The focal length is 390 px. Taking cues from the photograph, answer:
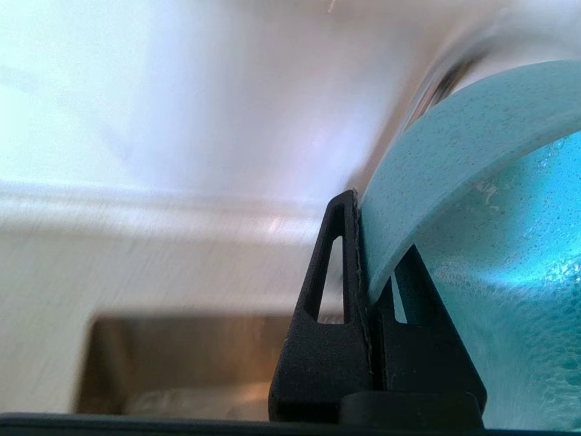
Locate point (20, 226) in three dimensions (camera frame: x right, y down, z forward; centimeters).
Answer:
(-25.7, 0.8, 39.4)

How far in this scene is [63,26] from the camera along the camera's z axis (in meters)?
0.299

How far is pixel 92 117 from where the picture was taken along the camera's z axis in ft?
1.148

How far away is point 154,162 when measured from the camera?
388 mm

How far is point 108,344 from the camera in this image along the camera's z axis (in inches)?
14.36

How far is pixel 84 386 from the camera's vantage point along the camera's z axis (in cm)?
33.3

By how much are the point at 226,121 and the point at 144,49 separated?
0.284 ft

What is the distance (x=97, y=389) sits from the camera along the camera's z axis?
0.346m

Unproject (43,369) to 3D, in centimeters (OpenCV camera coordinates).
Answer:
(-20.1, 12.3, 33.2)

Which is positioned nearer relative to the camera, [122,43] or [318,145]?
[122,43]

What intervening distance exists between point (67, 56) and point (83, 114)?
0.050 meters

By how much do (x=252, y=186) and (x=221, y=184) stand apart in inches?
1.29

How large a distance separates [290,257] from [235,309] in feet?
0.282

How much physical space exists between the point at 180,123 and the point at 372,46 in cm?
18.4

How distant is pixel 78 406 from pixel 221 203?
0.220 m

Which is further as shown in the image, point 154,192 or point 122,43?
point 154,192

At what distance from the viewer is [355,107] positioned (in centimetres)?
38.2

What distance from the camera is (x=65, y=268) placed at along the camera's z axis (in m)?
0.386

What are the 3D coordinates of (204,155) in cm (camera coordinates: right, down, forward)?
(-8.2, -6.1, 39.0)

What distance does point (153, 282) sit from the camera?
1.297 feet
